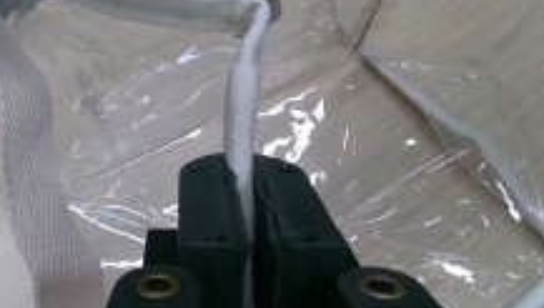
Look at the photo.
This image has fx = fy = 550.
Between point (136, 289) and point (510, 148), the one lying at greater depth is point (510, 148).
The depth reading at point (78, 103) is 329 millimeters.
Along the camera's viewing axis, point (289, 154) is 341 millimeters out.
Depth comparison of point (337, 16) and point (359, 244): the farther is point (337, 16).
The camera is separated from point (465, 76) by 397 millimeters.
